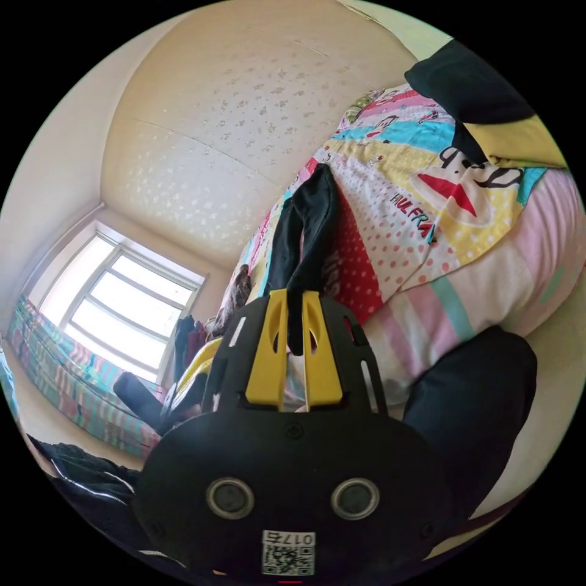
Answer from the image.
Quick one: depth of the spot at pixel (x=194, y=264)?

80.8 inches.

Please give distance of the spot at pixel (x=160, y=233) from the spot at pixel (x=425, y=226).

110.0 inches.

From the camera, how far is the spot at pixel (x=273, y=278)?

21.8 inches.

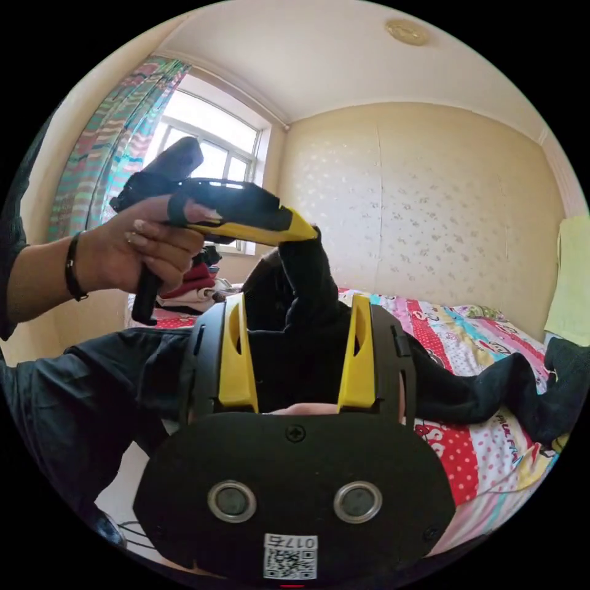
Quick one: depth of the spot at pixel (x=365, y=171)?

58.8 inches.

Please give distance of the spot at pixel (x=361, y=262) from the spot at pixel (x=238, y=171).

77.4 inches.

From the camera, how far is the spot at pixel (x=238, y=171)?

72.8 inches.

